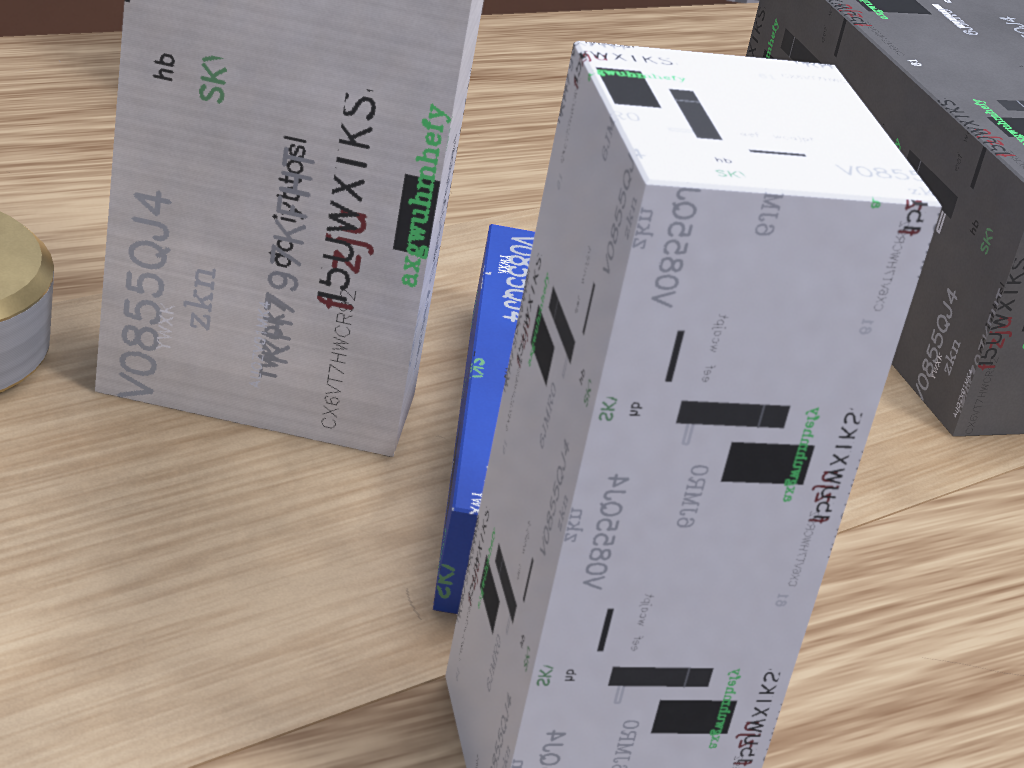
[INFO] the box at <681, 409> camera depth: 43 cm
[INFO] true distance the box at <681, 409> to the surface at <932, 21>: 41 cm
[INFO] depth at the surface at <661, 117>: 42 cm
[INFO] the surface at <34, 306> to the surface at <469, 517> dist: 16 cm
[INFO] the surface at <578, 198> distance to camera: 44 cm
[INFO] 3D dist the surface at <578, 198> to the surface at <883, 70>: 34 cm
[INFO] range delta the surface at <932, 21> minus the surface at <469, 517>: 23 cm
[INFO] point-to-point distance the surface at <661, 117>–the surface at <102, 124>: 43 cm
